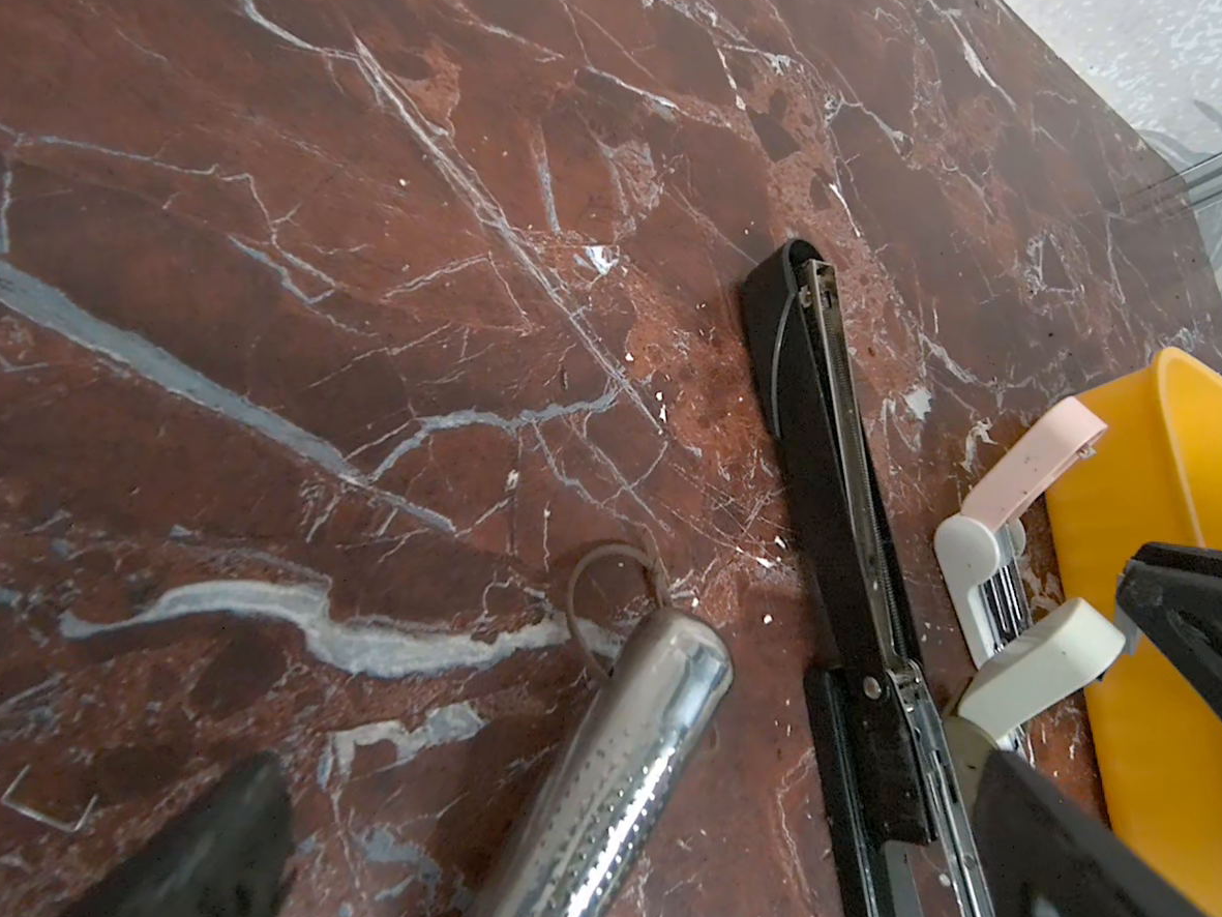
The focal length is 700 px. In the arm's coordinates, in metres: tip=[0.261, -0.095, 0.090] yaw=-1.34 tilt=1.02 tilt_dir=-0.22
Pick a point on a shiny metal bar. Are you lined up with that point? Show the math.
Shiny metal bar: pixel (574, 845)
Spot straight below the gripper: (411, 768)
Error right in the picture ≈ 0.026 m
Error up in the picture ≈ -0.013 m
Picture right, in the arm's axes = (cos(yaw), sin(yaw)) = (cos(-1.34), sin(-1.34)) = (0.229, -0.973)
Picture up, in the arm's axes = (-sin(yaw), cos(yaw)) = (0.973, 0.229)
Move = error right × picture right + error up × picture up = 0.026 × (0.229, -0.973) + (-0.013) × (0.973, 0.229) = (-0.007, -0.028) m
New position = tip + move = (0.261, -0.095) + (-0.007, -0.028) = (0.254, -0.123) m
Length of the move = √((-0.007)² + (-0.028)²) = 0.029 m
Lined up (within 0.02 m)? 0.029 ≥ 0.02, so no
